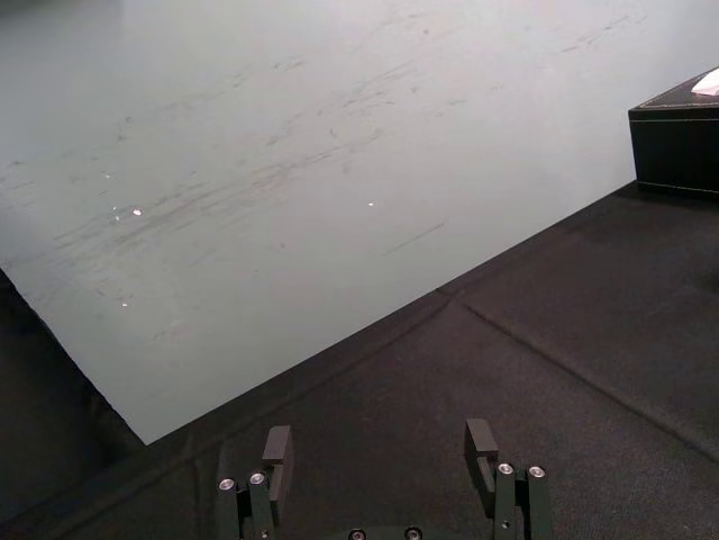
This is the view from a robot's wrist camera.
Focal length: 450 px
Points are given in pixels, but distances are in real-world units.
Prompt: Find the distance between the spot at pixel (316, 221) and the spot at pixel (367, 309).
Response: 17.3 cm

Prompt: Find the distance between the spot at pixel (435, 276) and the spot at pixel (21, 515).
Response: 64.9 cm

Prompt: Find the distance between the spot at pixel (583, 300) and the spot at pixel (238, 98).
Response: 49.3 cm

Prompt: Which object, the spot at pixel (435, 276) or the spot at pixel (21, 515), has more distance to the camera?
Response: the spot at pixel (435, 276)

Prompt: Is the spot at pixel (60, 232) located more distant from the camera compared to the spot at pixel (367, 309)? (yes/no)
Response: no

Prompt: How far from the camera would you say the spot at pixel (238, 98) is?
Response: 59.9 cm

